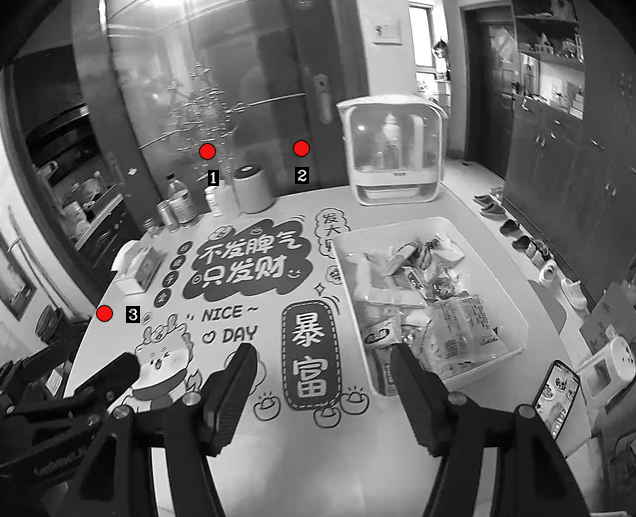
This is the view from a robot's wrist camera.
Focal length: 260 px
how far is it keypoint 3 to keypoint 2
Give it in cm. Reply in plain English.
Roughly 80.8 centimeters in a straight line.
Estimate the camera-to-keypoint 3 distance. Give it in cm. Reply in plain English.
55.5 centimeters or so.
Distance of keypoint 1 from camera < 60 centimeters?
No
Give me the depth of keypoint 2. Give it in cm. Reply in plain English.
It's 79.8 centimeters away.
